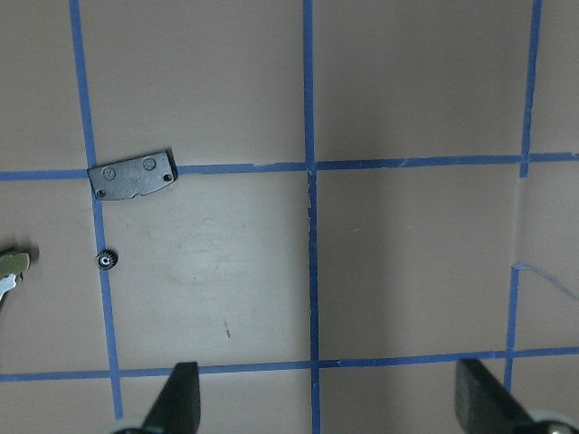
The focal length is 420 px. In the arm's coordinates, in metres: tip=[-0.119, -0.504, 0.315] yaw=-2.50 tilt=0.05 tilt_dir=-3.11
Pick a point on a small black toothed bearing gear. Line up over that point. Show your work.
Small black toothed bearing gear: pixel (107, 258)
Spot straight below the gripper: (293, 229)
Offset right in the image ≈ -0.211 m
Offset up in the image ≈ -0.026 m
Image right, in the arm's axes = (cos(yaw), sin(yaw)) = (cos(-2.50), sin(-2.50)) = (-0.801, -0.598)
Image up, in the arm's axes = (-sin(yaw), cos(yaw)) = (0.598, -0.801)
Move = offset right × image right + offset up × image up = -0.211 × (-0.801, -0.598) + (-0.026) × (0.598, -0.801) = (0.153, 0.147) m
Target = tip + move = (-0.119, -0.504) + (0.153, 0.147) = (0.034, -0.357) m
Length of the move = √(0.153² + 0.147²) = 0.212 m
Lined up to begin with (within 0.02 m)? 0.212 ≥ 0.02, so no
